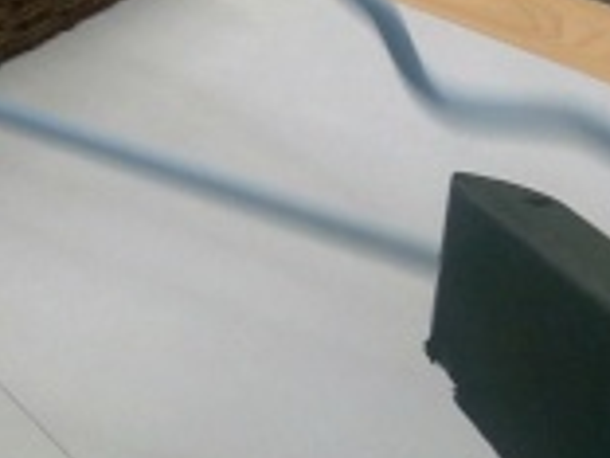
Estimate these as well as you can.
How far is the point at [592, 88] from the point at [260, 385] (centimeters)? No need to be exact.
~22 centimetres
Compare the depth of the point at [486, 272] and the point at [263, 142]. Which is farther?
The point at [263, 142]
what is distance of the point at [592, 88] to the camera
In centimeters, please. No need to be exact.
~42 centimetres
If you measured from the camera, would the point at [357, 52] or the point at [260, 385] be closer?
The point at [260, 385]
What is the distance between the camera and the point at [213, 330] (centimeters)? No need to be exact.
~31 centimetres
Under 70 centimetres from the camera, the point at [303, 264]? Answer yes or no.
Yes
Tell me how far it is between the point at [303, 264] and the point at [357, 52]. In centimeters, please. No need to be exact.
~15 centimetres
